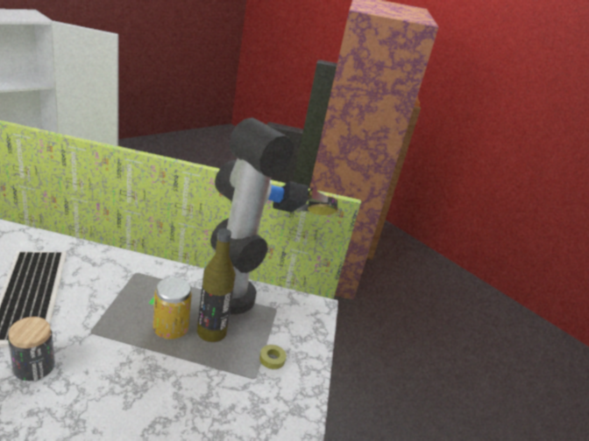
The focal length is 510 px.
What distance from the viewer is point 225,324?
4.040ft

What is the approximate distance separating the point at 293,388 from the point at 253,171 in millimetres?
509

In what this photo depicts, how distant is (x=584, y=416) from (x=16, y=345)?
8.211 feet

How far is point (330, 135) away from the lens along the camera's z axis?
2.435 m

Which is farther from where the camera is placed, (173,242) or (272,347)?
(173,242)

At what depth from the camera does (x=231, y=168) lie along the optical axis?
1347mm

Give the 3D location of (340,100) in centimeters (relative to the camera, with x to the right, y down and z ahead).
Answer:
(20.9, -55.3, 234.7)

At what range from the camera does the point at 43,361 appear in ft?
3.388

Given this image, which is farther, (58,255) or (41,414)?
(58,255)

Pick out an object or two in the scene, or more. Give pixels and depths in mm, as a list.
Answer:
- jar (172, 308): 1165 mm
- keyboard (26, 293): 1239 mm

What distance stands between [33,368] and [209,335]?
392mm

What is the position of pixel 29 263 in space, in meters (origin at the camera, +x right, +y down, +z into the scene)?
(-0.720, 0.118, 1.338)

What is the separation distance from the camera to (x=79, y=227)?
1799 mm

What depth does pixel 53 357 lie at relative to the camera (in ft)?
3.490

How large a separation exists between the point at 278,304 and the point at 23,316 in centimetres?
64.8

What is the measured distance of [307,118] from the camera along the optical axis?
7.961ft

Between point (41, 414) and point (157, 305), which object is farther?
point (157, 305)

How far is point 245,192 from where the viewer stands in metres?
1.192
